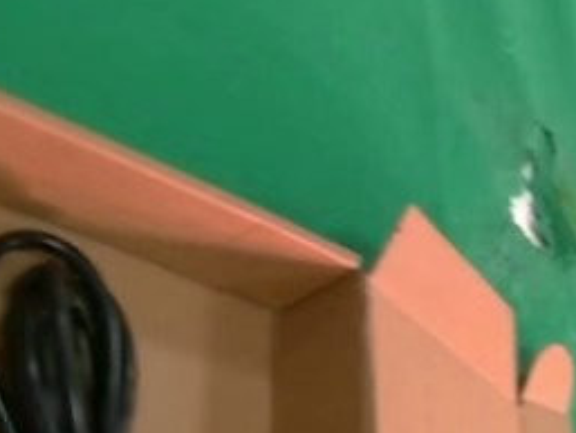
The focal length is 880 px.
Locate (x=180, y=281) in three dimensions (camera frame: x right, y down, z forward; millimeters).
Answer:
(-42, 26, 354)

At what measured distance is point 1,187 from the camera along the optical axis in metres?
0.303

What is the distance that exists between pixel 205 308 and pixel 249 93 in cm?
11.8

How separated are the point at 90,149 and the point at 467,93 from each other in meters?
0.340

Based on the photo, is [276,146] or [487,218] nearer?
[276,146]

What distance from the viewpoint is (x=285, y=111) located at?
0.437 metres

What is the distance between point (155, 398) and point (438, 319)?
0.139 meters

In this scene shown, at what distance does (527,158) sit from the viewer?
591 millimetres

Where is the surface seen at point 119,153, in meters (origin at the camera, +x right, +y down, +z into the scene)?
(-0.054, -0.020, 0.293)

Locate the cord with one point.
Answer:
[52, 362]

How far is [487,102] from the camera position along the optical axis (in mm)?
580

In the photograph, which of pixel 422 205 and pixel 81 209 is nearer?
pixel 81 209

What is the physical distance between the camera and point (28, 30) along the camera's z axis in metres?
0.349

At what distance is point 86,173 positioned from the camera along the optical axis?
0.975 feet

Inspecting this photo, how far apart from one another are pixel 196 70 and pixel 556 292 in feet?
0.931

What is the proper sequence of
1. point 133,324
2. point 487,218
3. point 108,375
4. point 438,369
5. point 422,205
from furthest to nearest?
point 487,218, point 422,205, point 438,369, point 133,324, point 108,375

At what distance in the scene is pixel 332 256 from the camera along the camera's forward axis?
1.132ft

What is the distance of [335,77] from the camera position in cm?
47.5
